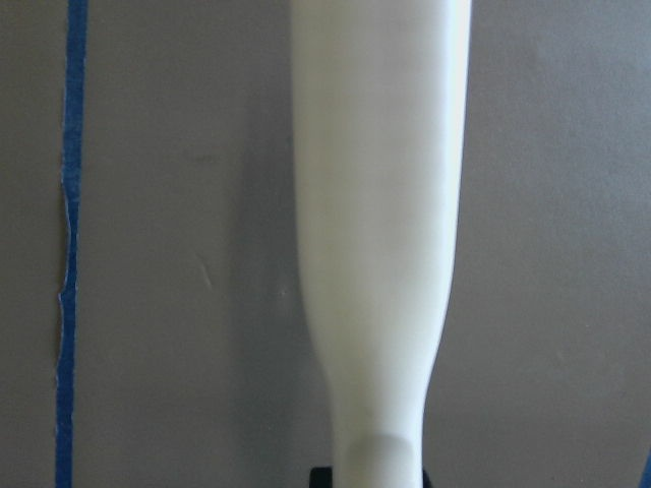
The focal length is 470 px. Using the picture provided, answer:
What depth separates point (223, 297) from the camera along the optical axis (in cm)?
28.2

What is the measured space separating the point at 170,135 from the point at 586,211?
254 mm

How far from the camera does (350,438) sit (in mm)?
136

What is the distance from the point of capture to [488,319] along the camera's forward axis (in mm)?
304

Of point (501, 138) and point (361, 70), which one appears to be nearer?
point (361, 70)

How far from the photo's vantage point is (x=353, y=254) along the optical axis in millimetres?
130

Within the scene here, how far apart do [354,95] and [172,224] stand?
17.4cm

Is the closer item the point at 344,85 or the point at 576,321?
the point at 344,85

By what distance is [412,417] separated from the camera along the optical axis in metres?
0.137

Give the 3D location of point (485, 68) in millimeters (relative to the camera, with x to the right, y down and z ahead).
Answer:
(91, -100, 269)

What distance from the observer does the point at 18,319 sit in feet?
0.892

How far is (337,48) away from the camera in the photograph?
0.420ft

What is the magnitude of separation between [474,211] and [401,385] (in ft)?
0.585

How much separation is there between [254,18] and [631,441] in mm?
376

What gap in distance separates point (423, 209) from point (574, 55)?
209 millimetres

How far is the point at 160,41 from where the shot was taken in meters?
0.248

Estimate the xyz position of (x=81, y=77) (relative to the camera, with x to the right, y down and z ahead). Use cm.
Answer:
(-12.9, -8.7, 24.8)

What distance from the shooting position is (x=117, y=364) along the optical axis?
0.284 meters

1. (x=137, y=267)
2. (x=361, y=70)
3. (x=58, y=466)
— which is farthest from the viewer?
(x=58, y=466)

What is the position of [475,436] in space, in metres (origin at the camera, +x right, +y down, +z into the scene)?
(0.101, 0.133, 0.321)

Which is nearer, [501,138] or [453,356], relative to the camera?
[501,138]

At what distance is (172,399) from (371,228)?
22.1 centimetres

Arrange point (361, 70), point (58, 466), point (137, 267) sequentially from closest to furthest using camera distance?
point (361, 70), point (137, 267), point (58, 466)
